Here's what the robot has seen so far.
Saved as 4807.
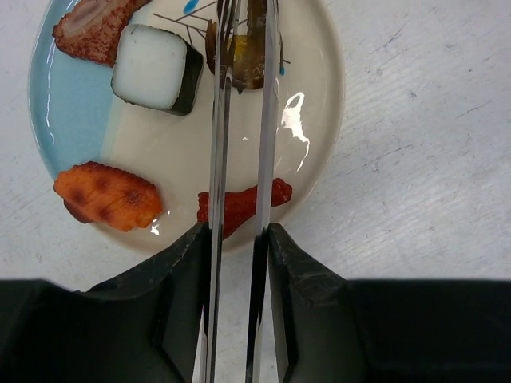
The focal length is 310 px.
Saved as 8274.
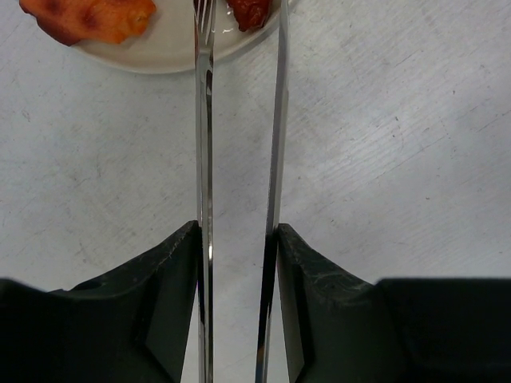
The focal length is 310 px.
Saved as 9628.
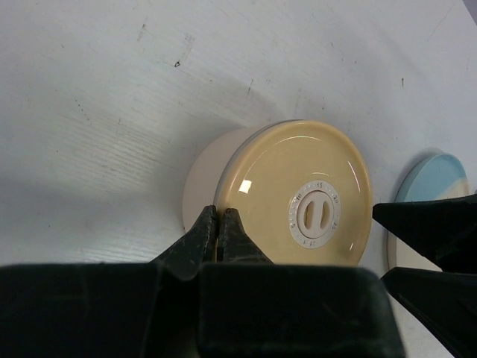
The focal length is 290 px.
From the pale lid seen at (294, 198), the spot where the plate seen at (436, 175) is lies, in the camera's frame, 0.236m right, 0.018m up and 0.218m forward.
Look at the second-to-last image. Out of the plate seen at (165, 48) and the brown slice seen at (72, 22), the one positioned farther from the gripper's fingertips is the brown slice.
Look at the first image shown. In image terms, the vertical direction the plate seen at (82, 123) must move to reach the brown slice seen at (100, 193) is down.
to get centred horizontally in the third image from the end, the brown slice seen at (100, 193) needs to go right.
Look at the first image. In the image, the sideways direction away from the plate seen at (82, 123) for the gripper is right.
